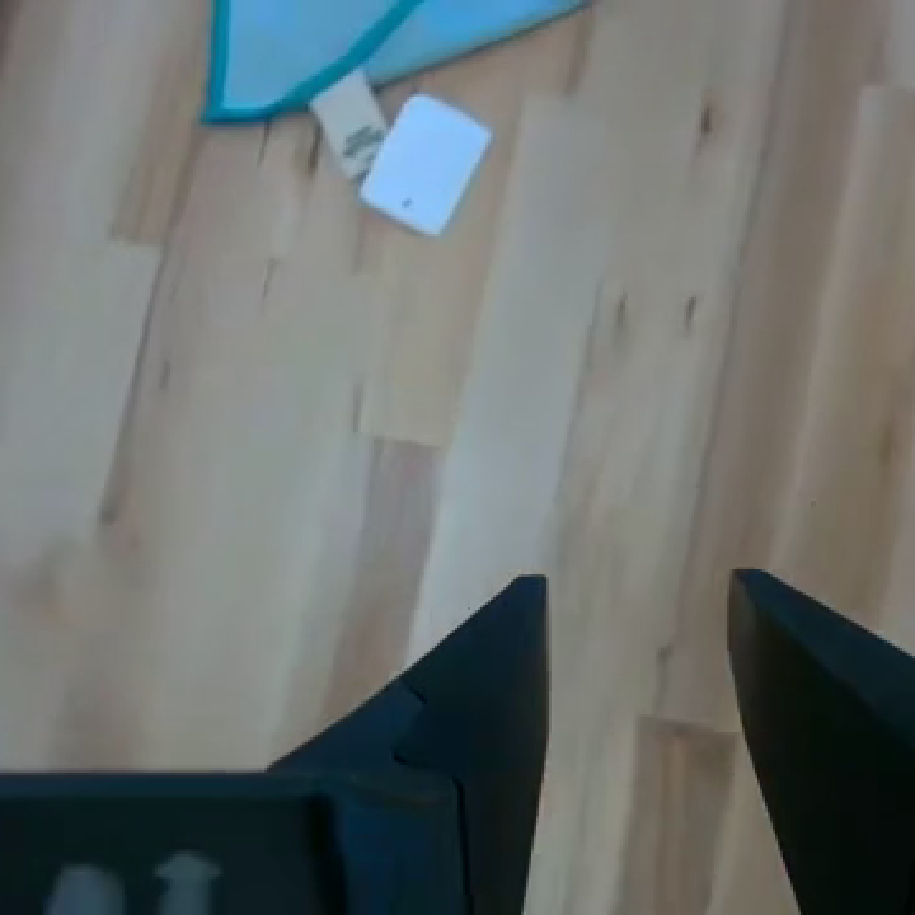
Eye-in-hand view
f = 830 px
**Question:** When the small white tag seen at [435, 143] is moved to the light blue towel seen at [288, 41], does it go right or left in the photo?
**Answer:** left

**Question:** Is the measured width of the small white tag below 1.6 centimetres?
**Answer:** no

